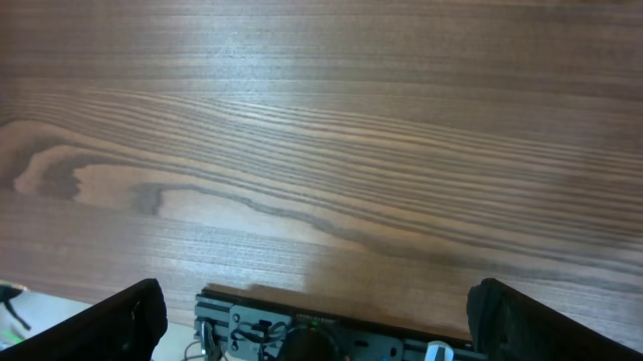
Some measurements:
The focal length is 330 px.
Work out how far the spot at pixel (x=286, y=76) is from the camera's viewpoint. [m] Round it. Answer: The camera sees the spot at pixel (x=286, y=76) at a depth of 0.36 m.
What's the camera's distance to the spot at pixel (x=578, y=226)? [m] Round it. Answer: The z-distance from the camera to the spot at pixel (x=578, y=226) is 0.32 m.
how far away is the spot at pixel (x=440, y=79) from the camera in this shot
[m] Round it. Answer: Seen from the camera, the spot at pixel (x=440, y=79) lies at a depth of 0.33 m.
Is distance camera to the spot at pixel (x=151, y=50) smaller than 0.57 m? Answer yes or no. Answer: Yes.
Judge whether the spot at pixel (x=488, y=339) lies more than 0.05 m away from the camera. Answer yes or no. Answer: Yes.
